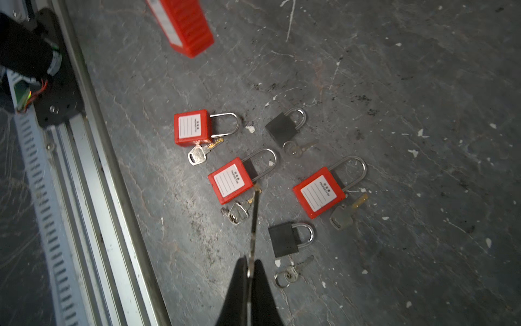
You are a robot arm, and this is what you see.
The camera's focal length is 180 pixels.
If the larger red padlock at x=192, y=124 and the black padlock at x=285, y=245 were packed into a tray keeping their left-to-right order from the photo, which end would the larger red padlock at x=192, y=124 go in, right or left? -> Left
Which way does the black padlock at x=285, y=245 slide in the picture if it's pulled toward the key at x=198, y=153, right or left? -> Left
